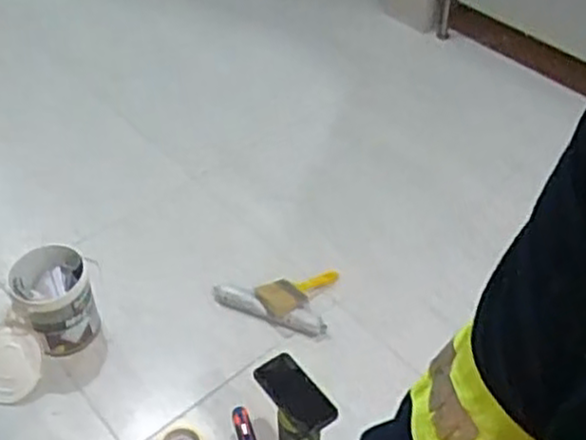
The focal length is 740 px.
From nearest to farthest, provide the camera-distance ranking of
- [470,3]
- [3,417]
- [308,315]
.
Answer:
[3,417] → [308,315] → [470,3]

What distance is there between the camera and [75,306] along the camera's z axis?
1.707 metres

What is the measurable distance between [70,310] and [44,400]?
0.209 m

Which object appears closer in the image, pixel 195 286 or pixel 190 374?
pixel 190 374

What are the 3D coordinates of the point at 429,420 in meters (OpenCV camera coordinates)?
(0.061, 0.089, 0.333)

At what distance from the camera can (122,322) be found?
1.805 metres

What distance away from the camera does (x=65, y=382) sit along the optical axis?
1.708 metres

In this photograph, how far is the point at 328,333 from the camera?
1.796 metres

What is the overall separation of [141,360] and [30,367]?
0.251m

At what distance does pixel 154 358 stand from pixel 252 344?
0.234m

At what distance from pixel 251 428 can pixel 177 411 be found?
18.5 cm

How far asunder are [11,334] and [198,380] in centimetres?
44.6

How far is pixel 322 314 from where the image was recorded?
181.8 cm

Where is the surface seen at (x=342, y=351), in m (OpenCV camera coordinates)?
(0.117, 0.312, 1.772)

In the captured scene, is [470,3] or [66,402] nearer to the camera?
[66,402]

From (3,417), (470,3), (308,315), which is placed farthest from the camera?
(470,3)

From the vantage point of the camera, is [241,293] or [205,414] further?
[241,293]

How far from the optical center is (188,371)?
173.1 centimetres

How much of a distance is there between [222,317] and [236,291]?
7.4cm

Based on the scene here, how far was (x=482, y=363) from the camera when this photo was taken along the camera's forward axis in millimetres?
318

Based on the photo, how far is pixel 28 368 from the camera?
5.530ft

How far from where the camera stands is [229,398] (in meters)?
1.653

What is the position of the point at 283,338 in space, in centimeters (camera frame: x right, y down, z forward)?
(-2.3, 28.4, 177.8)
